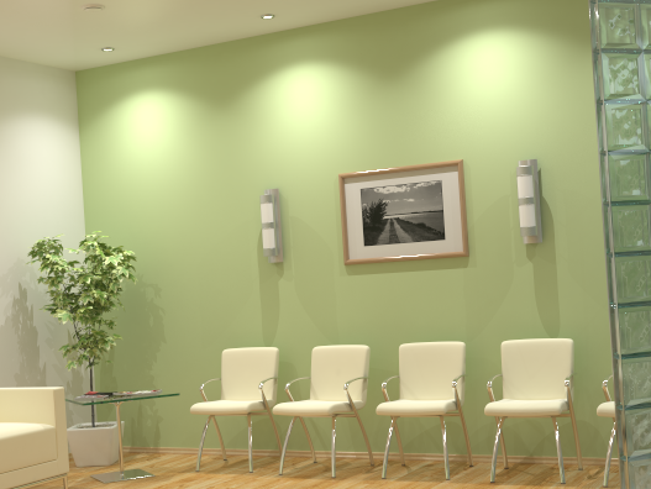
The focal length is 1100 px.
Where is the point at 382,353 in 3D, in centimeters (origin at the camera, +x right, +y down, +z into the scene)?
(43, 82, 825)

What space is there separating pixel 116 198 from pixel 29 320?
1.31m

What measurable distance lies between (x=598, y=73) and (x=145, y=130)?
218 inches

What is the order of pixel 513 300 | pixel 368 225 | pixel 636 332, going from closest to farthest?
pixel 636 332 → pixel 513 300 → pixel 368 225

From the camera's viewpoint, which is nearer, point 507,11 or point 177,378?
point 507,11

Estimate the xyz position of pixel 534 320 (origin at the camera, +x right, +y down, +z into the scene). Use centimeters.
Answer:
(146, 53, 771)

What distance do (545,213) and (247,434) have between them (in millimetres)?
2985

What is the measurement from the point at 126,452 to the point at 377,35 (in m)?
4.10

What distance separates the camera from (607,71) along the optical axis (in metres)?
4.35

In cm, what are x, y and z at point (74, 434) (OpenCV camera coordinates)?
(-200, 151, 863)

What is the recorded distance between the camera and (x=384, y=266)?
8.24m

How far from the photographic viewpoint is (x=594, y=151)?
7524mm

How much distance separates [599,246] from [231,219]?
2.95 meters

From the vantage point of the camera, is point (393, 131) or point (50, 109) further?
point (50, 109)

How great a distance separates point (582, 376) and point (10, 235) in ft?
14.9

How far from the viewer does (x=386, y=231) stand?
8.23 m

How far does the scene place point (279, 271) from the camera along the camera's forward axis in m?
8.65

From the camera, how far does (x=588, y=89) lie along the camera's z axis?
7543 mm

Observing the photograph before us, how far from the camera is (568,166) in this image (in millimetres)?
7603

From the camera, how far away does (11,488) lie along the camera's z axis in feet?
23.3

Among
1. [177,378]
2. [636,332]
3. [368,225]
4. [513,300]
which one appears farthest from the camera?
[177,378]

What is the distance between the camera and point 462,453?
795cm

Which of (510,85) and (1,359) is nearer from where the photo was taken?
(510,85)
